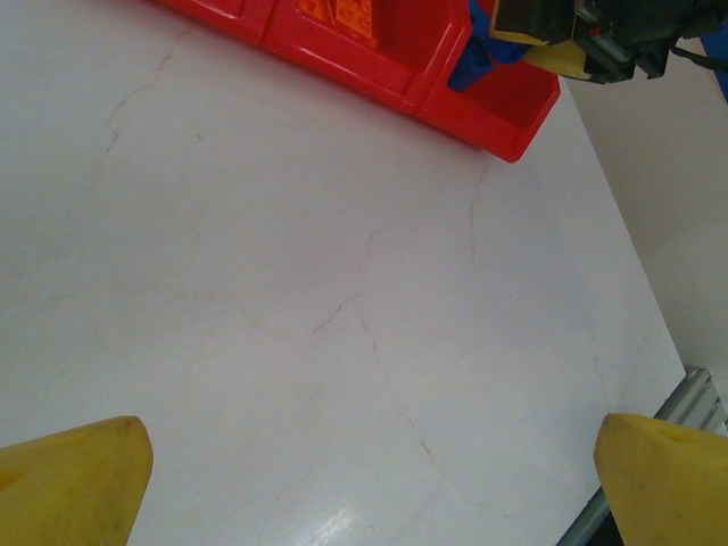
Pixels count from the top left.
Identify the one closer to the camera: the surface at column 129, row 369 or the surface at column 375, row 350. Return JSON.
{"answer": "surface at column 129, row 369"}
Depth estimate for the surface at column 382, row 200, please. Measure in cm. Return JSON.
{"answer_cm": 32.8}
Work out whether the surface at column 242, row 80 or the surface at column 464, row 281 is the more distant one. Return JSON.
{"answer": "surface at column 464, row 281"}
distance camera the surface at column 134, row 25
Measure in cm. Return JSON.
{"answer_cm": 25.1}
